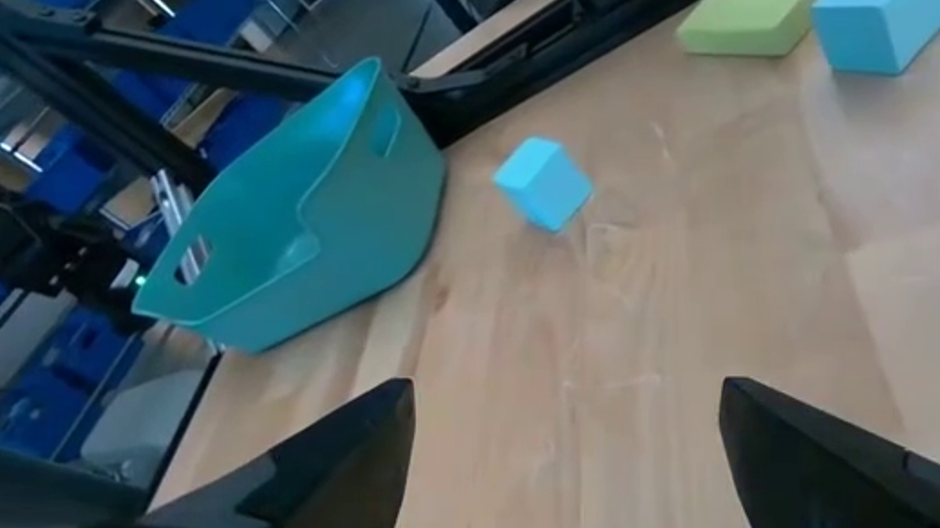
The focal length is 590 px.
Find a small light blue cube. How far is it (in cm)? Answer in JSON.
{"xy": [543, 185], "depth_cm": 26.7}
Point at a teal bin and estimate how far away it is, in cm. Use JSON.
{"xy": [311, 221], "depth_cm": 29.5}
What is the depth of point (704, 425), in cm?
17.7
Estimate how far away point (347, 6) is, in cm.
447.4
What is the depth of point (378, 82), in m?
0.33
